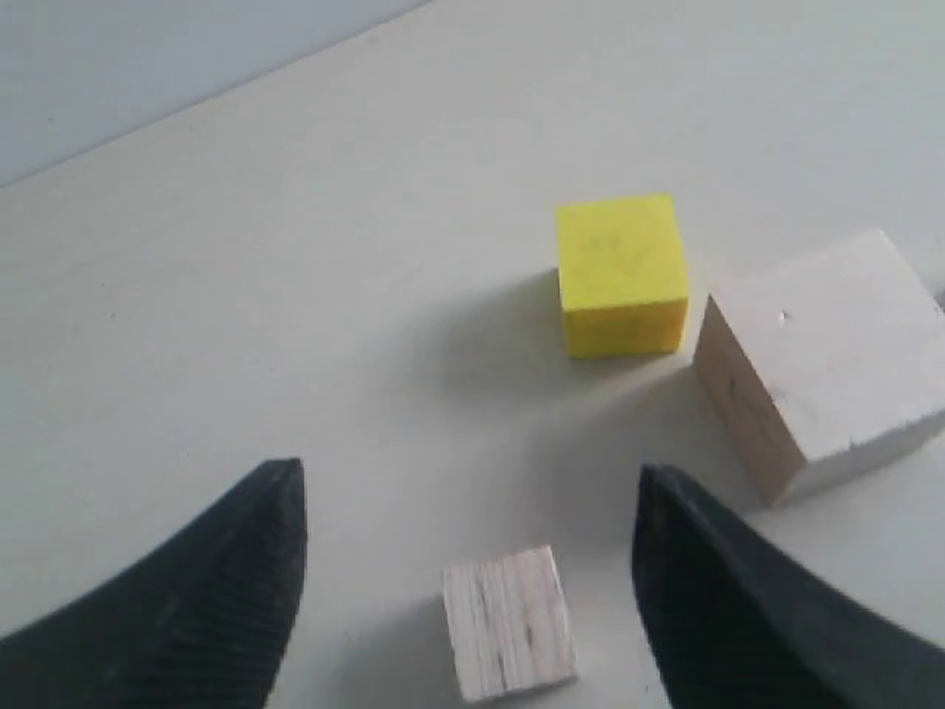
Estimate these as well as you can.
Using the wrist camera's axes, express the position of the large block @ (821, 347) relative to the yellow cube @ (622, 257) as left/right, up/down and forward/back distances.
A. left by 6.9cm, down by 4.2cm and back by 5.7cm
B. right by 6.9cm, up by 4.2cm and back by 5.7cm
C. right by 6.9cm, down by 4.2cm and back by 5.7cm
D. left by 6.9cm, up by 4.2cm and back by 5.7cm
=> C
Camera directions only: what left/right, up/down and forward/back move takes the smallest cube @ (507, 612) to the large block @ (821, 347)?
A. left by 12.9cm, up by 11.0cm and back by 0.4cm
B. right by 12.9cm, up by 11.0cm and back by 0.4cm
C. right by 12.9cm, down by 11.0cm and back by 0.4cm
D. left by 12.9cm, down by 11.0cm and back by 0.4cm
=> B
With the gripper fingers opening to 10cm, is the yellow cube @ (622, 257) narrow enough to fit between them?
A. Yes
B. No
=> A
